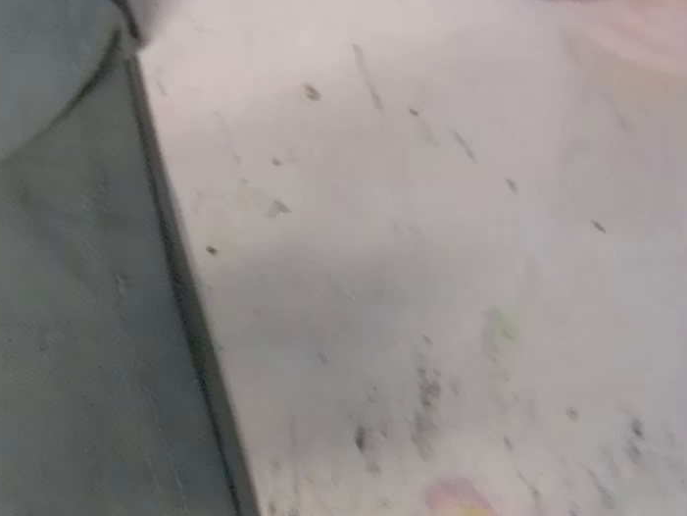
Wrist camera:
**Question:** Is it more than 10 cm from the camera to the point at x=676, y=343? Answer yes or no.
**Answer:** yes

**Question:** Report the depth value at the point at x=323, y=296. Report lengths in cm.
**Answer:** approx. 18.3 cm

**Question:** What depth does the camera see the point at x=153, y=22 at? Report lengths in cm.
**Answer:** approx. 19.8 cm

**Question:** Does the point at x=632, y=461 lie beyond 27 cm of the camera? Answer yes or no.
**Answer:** no

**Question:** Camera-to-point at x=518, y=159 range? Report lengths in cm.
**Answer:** approx. 19.6 cm

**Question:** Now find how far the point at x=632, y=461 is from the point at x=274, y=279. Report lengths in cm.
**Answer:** approx. 9.5 cm

